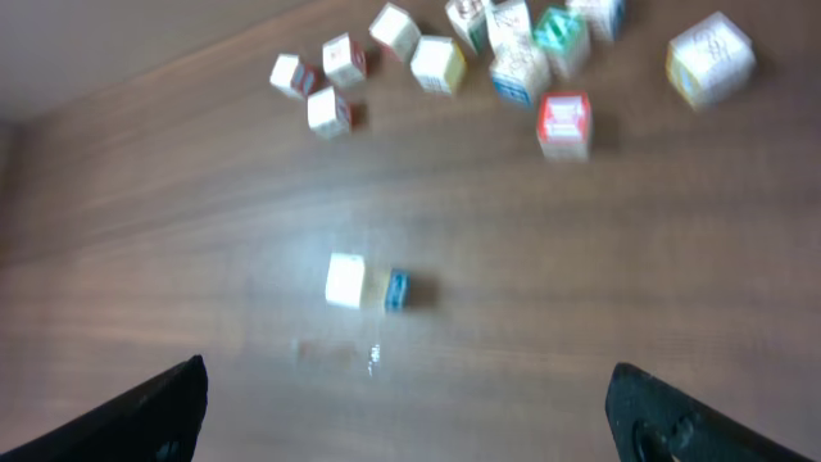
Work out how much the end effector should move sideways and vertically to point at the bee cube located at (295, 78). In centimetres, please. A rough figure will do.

12 cm to the left and 4 cm up

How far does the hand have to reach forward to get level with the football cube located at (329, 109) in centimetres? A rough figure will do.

around 33 cm

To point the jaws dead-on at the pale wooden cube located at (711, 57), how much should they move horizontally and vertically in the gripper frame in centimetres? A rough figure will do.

18 cm to the right and 6 cm up

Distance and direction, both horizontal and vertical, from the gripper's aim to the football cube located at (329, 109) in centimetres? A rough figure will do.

7 cm to the left and 1 cm up

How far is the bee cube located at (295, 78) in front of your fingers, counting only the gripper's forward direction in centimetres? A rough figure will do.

around 38 cm

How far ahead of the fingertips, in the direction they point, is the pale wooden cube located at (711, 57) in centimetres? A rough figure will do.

around 20 cm

